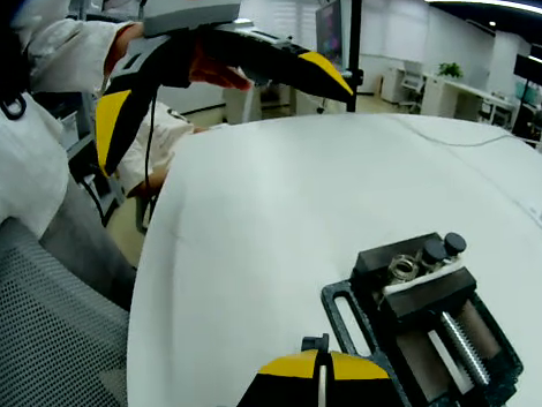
Under 61 mm from the camera, the vise at [443, 339]? True or false?
=> False.
Find the depth of the open vial at [403, 270].
=> Approximately 144 mm.
depth from camera for the spot at [420, 298]
=> Approximately 126 mm.
how far away is the spot at [346, 54] from the camera in this shot
=> Approximately 616 mm.
Is it the spot at [364, 211] or the spot at [498, 74] that's farther from the camera?
=> The spot at [498, 74].
Work out how far the spot at [326, 259] is from the camera's viewpoint.
=> Approximately 220 mm.
Not the pixel distance, the real one: how far is the vise at [443, 339] from the open vial at [403, 270]?
=> Approximately 60 mm.
Give me the range from the camera to the spot at [424, 111].
=> Approximately 3190 mm.
